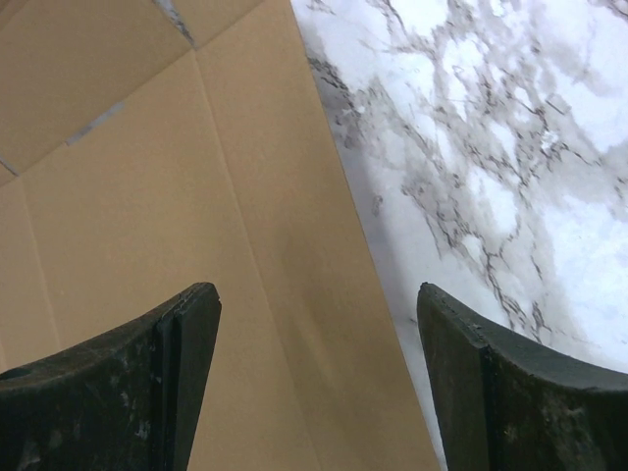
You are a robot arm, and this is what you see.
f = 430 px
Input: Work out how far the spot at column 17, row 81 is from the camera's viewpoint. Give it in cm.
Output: around 26.2 centimetres
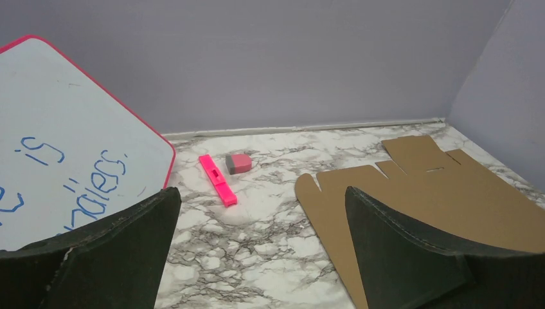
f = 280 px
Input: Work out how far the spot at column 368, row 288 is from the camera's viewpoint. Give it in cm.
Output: around 11.5 centimetres
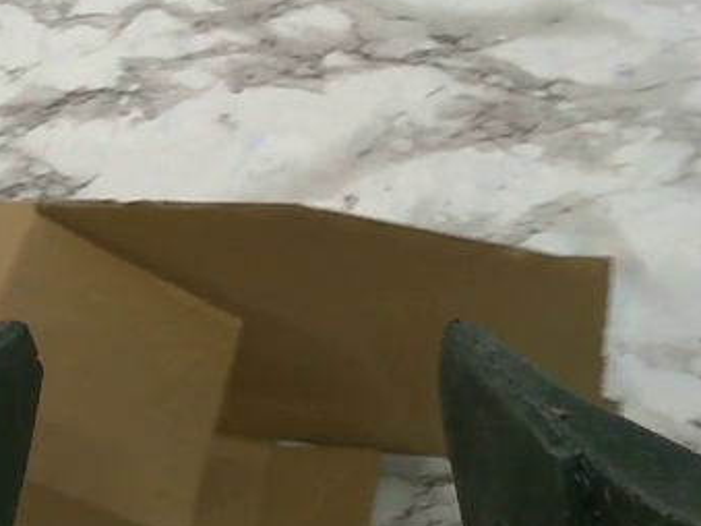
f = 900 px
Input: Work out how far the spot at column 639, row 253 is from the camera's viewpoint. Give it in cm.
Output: around 35.9 centimetres
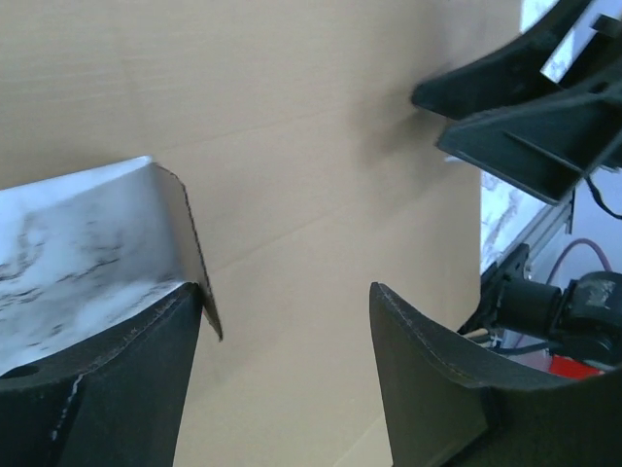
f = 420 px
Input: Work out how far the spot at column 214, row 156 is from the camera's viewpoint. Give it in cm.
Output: around 19.0 centimetres
